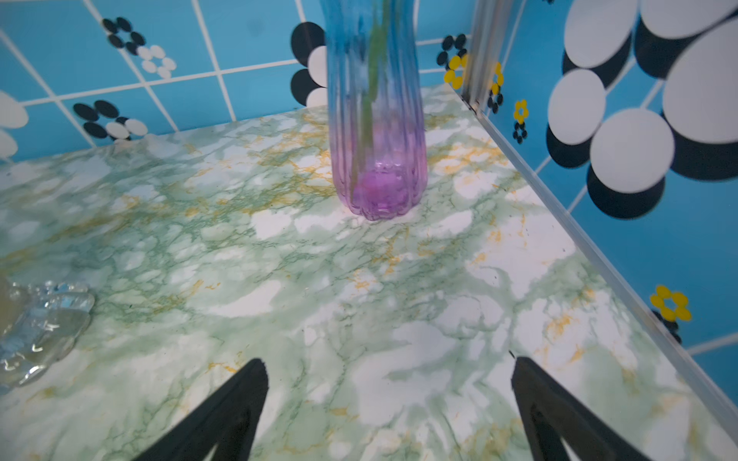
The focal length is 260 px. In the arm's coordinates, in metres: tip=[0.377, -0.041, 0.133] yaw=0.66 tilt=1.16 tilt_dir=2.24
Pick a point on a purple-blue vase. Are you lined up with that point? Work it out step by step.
Purple-blue vase: pixel (377, 131)
Where the gripper would land, going straight down: (387, 413)
Offset right in the picture: about -0.007 m
Offset up in the picture: about 0.187 m
Picture right, in the arm's axes = (cos(yaw), sin(yaw)) = (cos(0.66), sin(0.66)) = (0.790, 0.613)
Picture up, in the arm's axes = (-sin(yaw), cos(yaw)) = (-0.613, 0.790)
Move = offset right * picture right + offset up * picture up = -0.007 * (0.790, 0.613) + 0.187 * (-0.613, 0.790) = (-0.120, 0.143) m
Target = tip + move = (0.377, -0.041) + (-0.120, 0.143) = (0.257, 0.102) m
Length of the move = sqrt((-0.120)^2 + 0.143^2) = 0.187 m
Lined up (within 0.02 m)? 0.187 >= 0.02, so no
